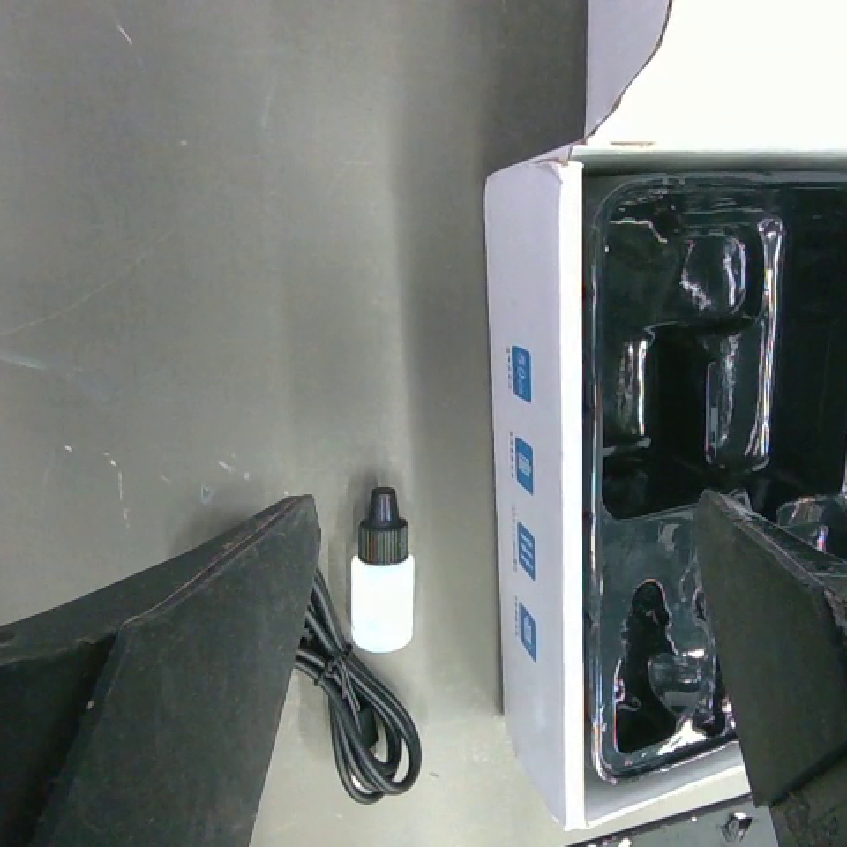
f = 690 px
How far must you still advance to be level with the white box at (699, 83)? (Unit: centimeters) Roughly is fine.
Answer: 9 centimeters or so.
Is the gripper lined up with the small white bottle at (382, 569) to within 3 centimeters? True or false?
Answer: false
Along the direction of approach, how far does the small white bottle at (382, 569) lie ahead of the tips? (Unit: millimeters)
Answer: That'd be 26 millimeters.
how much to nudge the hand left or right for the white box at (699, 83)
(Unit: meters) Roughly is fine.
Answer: Looks like 0.05 meters right.
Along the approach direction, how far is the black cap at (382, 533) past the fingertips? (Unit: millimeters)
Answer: About 33 millimeters along the axis.
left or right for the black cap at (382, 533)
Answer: The answer is left.
